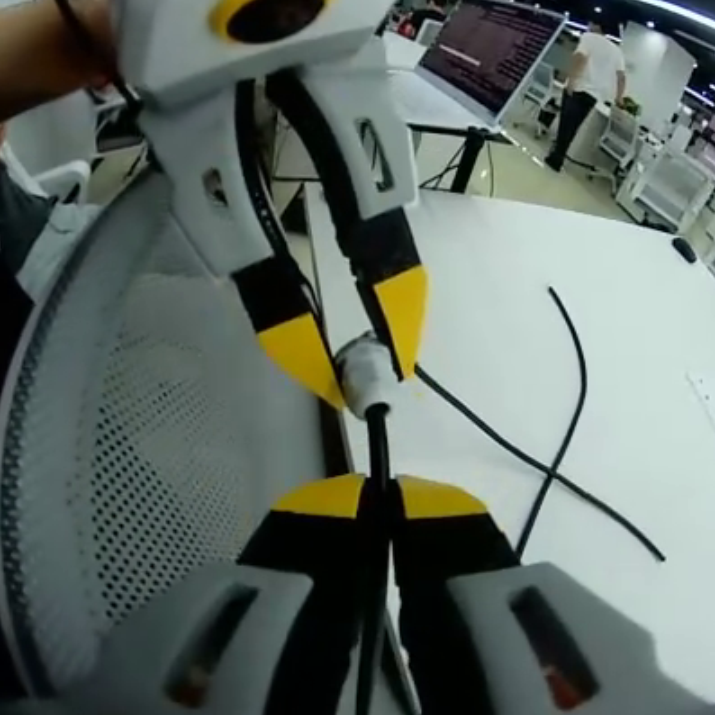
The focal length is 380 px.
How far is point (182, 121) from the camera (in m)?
0.087
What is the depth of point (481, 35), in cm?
58.8
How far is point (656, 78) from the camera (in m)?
4.024
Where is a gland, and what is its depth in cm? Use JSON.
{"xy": [361, 364], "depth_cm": 14.1}
